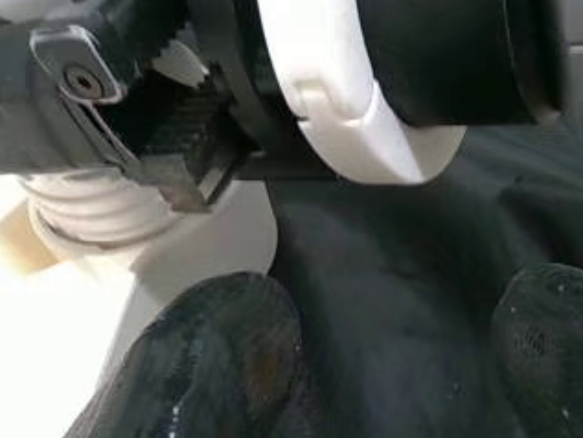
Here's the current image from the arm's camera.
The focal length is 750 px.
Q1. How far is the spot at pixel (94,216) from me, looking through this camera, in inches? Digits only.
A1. 6.2

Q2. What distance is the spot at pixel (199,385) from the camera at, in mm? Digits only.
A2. 68

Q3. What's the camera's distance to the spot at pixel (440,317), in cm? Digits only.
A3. 17.7

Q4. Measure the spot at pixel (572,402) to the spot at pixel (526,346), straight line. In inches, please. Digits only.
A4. 0.6

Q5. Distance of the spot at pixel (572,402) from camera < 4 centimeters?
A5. no

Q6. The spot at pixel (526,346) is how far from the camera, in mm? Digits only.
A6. 88

